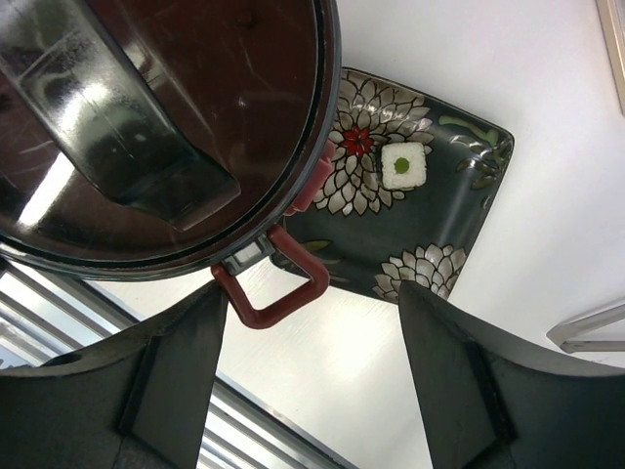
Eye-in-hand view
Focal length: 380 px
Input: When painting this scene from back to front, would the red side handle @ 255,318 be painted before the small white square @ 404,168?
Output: No.
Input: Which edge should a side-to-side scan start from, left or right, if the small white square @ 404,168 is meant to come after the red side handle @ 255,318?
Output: Left.
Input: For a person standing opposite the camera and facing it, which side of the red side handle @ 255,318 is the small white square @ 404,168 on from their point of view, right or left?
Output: Left.
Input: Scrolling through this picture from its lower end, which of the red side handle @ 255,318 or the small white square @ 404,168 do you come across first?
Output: The red side handle.
